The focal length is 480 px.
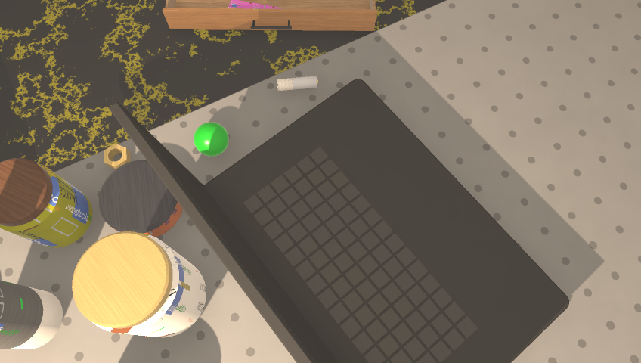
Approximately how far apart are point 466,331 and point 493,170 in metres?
0.194

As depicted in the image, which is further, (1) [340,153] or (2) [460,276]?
(1) [340,153]

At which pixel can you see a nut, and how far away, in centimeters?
(114, 151), 56.2 centimeters

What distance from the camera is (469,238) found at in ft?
1.747

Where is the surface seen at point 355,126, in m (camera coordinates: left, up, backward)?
(-0.042, 0.066, -0.575)

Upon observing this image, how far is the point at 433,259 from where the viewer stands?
0.524 meters

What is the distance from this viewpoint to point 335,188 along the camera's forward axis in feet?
1.795

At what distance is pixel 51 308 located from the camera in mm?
484

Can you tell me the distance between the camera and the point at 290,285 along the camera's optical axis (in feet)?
1.674

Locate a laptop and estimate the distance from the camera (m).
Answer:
[363,242], 0.527 m

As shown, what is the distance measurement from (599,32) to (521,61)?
0.123 meters

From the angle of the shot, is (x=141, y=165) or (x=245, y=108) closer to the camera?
(x=141, y=165)

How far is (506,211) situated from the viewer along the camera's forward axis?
0.557 meters

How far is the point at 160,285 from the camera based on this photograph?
1.250ft

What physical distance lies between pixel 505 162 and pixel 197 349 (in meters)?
0.410

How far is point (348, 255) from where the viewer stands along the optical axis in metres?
0.523

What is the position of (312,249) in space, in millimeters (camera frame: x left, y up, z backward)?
(9, -74, -523)

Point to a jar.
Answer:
(137, 286)

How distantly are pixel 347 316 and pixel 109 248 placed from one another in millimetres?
244
